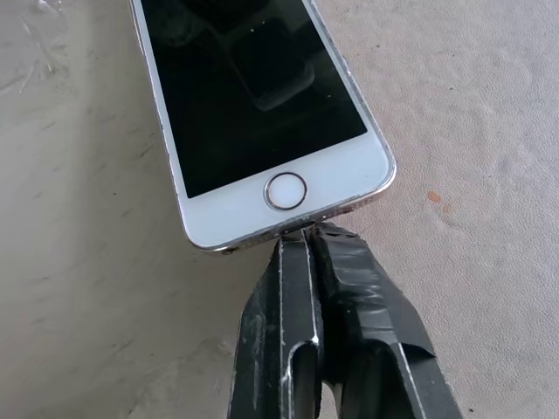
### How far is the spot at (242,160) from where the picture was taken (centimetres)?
9.6 centimetres

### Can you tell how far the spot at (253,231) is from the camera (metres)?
0.091 metres

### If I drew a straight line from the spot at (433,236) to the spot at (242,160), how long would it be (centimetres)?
6.0 centimetres

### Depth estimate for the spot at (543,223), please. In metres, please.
0.099 metres

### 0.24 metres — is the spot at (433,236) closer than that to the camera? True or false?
true

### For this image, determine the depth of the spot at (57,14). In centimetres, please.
13.6 centimetres

